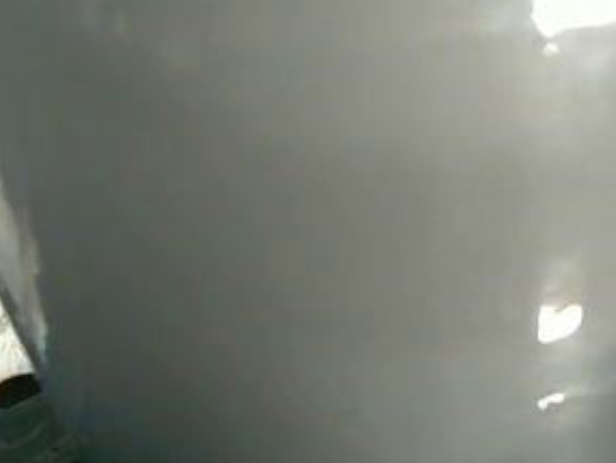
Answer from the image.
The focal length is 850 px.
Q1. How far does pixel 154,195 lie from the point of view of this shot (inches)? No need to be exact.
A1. 2 inches.

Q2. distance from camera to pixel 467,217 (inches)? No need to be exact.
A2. 2 inches.

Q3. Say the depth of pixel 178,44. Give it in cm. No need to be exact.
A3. 5 centimetres.

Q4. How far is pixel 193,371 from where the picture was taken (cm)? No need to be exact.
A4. 6 centimetres.

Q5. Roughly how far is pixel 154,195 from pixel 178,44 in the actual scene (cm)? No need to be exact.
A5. 1 centimetre.

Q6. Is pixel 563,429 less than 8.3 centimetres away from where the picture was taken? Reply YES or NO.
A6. YES.

